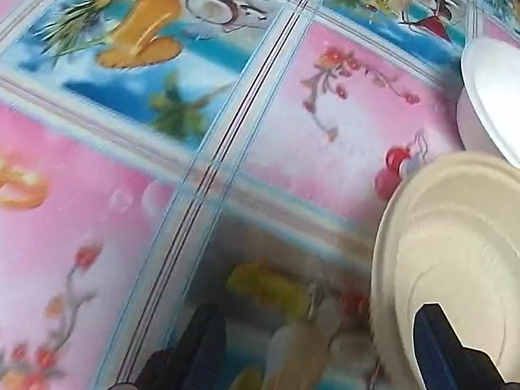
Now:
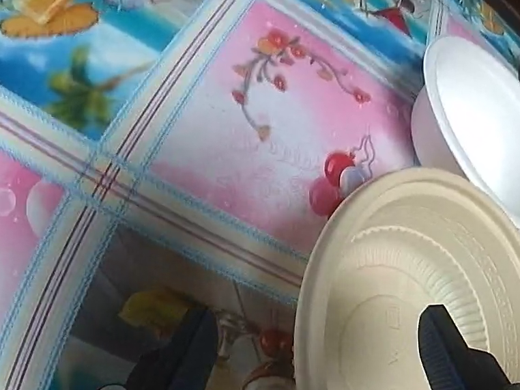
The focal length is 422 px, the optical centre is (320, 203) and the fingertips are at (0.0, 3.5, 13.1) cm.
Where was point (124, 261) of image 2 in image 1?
[228, 242]
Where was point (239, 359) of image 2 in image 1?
[325, 319]
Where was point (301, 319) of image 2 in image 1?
[375, 286]
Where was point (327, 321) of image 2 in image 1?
[396, 287]
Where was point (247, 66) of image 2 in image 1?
[312, 80]
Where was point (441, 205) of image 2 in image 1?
[486, 183]
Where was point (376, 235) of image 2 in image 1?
[433, 213]
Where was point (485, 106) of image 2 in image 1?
out of view
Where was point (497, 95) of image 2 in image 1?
out of view
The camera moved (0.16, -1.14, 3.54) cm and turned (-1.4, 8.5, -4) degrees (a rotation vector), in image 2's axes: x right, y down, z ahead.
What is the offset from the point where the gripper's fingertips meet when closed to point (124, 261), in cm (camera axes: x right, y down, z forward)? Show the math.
In image 1: (228, 242)
Lens distortion: too large to triangulate
Depth ~ 13.4 cm
Right of the camera ~ -6.8 cm
Down from the camera ~ 2.0 cm
Offset = (right, down, depth) - fingertips = (-6.8, 2.0, 13.4) - (0.0, 3.5, 13.1) = (-6.8, -1.5, 0.3) cm
Between the fingers? no
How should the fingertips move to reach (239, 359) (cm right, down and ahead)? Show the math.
In image 1: (325, 319)
Lens distortion: too large to triangulate
Depth ~ 14.5 cm
Right of the camera ~ -2.9 cm
Down from the camera ~ 5.7 cm
Offset = (right, down, depth) - fingertips = (-2.9, 5.7, 14.5) - (0.0, 3.5, 13.1) = (-2.9, 2.2, 1.4) cm
Between the fingers? no
